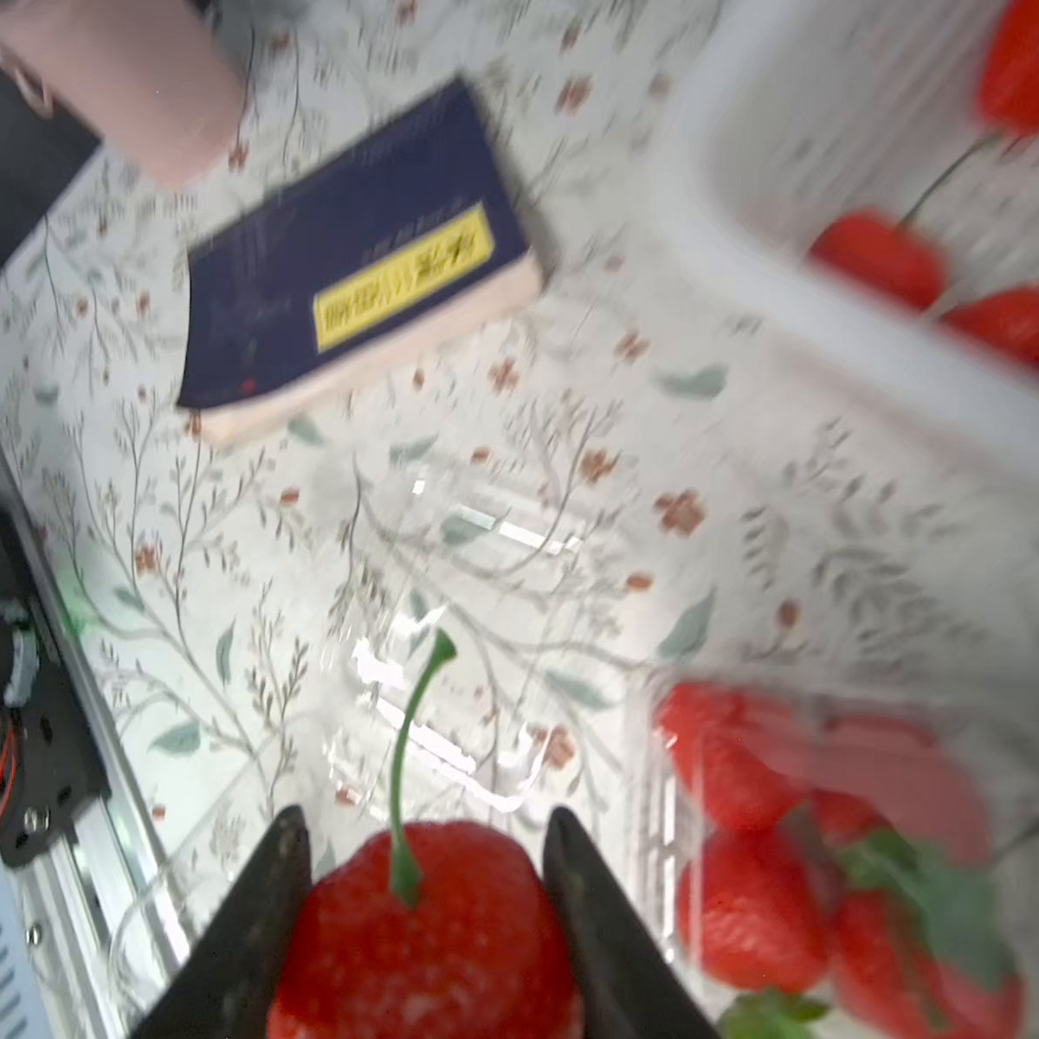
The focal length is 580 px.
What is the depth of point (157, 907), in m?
0.272
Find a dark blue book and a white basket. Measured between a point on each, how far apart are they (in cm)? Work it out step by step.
Dark blue book: pixel (381, 257), depth ≈ 28.3 cm
White basket: pixel (814, 88), depth ≈ 16.1 cm
Difference across the image ≈ 13.1 cm
Depth difference = 28.3 - 16.1 = 12.2 cm
Distance = √(difference across the image² + depth difference²) = √(13.1² + 12.2²) = 17.9 cm
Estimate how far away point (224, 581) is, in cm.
29.8
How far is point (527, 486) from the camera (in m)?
0.247
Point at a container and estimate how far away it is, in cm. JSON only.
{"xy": [952, 770], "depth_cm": 17.0}
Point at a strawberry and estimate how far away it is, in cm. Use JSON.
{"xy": [750, 921], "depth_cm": 15.6}
